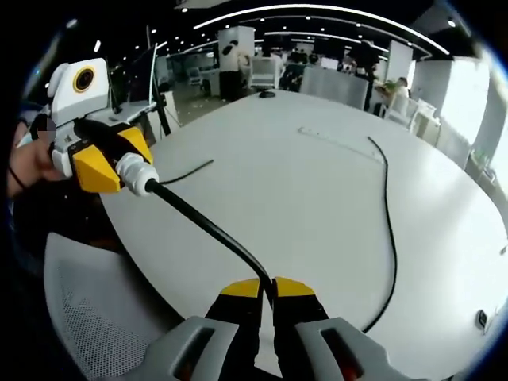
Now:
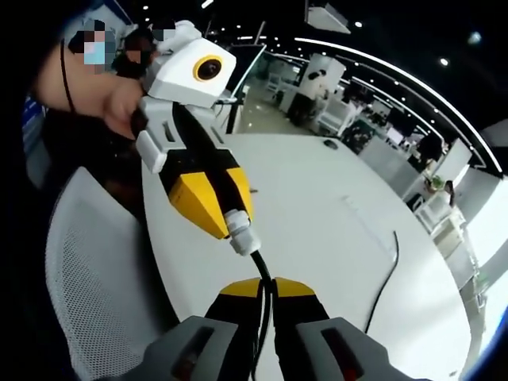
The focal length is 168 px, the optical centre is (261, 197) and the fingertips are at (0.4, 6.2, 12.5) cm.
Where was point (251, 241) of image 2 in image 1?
[140, 170]
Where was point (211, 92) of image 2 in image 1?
[97, 94]
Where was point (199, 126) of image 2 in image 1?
[93, 121]
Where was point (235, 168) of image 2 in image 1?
[127, 129]
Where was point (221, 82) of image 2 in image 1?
[103, 82]
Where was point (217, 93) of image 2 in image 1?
[103, 92]
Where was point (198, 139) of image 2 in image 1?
[90, 128]
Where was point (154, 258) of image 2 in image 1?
[144, 276]
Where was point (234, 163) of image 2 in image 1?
[126, 126]
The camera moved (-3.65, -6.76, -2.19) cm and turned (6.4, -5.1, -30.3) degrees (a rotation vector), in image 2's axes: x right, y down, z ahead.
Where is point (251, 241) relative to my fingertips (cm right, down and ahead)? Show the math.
Match in image 1: (140, 170)
Lens distortion: too large to triangulate
Depth by eye ≈ 10.8 cm
Right of the camera = (x - centre x) × depth / focal length = (251 - 261) × 10.8 / 168 = -0.6 cm
Down from the camera = (y - centre y) × depth / focal length = (241 - 197) × 10.8 / 168 = 2.8 cm
From the fingertips = (right, down, depth) - fingertips = (-0.6, 2.8, 10.8) - (0.4, 6.2, 12.5) = (-1.0, -3.4, -1.7) cm
If I closed now, would that point be between the fingertips? no
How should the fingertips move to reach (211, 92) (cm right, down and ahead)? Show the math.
Match in image 1: (97, 94)
Lens distortion: too large to triangulate
Depth by eye ≈ 13.8 cm
Right of the camera ≈ -4.9 cm
Down from the camera ≈ -10.4 cm
From the fingertips = (right, down, depth) - fingertips = (-4.9, -10.4, 13.8) - (0.4, 6.2, 12.5) = (-5.3, -16.6, 1.3) cm
If I closed now, would that point be between the fingertips? no
